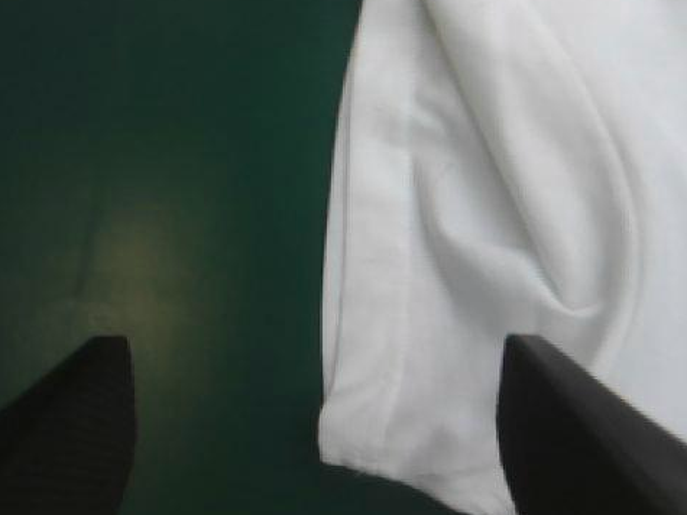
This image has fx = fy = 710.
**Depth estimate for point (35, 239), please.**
27.2 cm

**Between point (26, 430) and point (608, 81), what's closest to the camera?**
point (26, 430)

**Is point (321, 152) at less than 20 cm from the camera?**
no

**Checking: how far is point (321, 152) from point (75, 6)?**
11.2 cm

